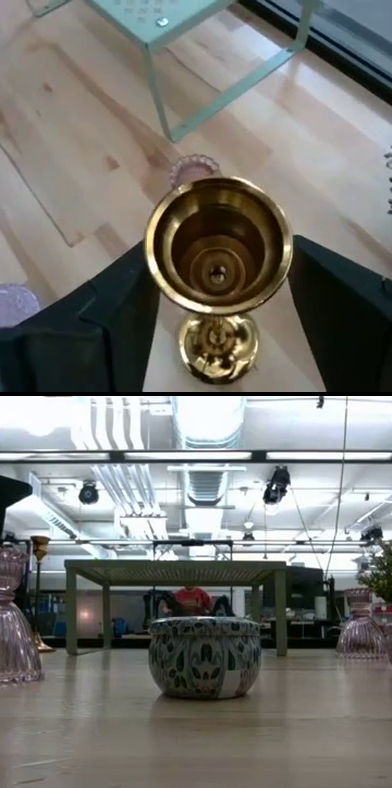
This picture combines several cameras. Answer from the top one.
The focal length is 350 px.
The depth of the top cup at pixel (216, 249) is 10.6 centimeters.
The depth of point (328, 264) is 8.3 centimeters.
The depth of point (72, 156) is 38.2 centimeters.
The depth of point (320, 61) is 42.5 centimeters.
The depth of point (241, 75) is 42.0 centimeters.
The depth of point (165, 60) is 43.8 centimeters.
